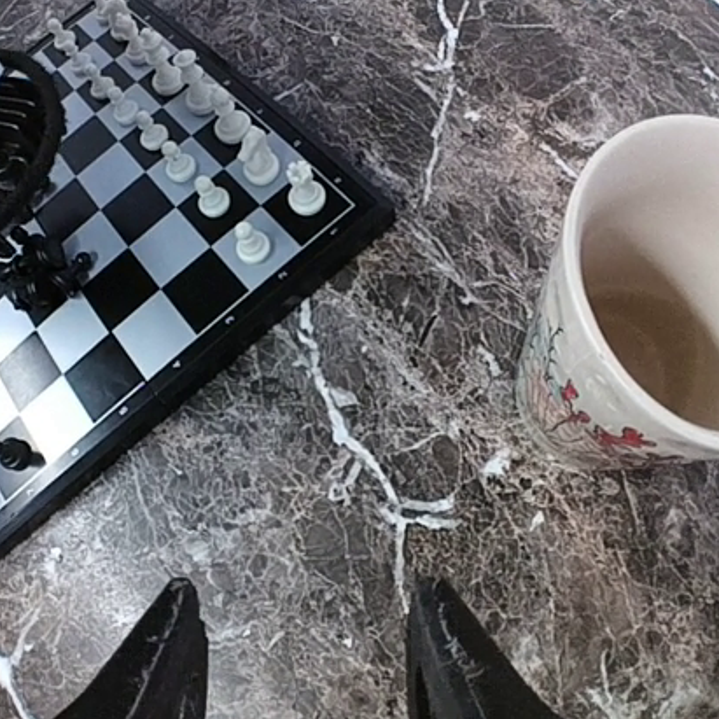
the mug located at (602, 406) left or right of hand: Right.
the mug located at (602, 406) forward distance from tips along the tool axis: 0.05 m.
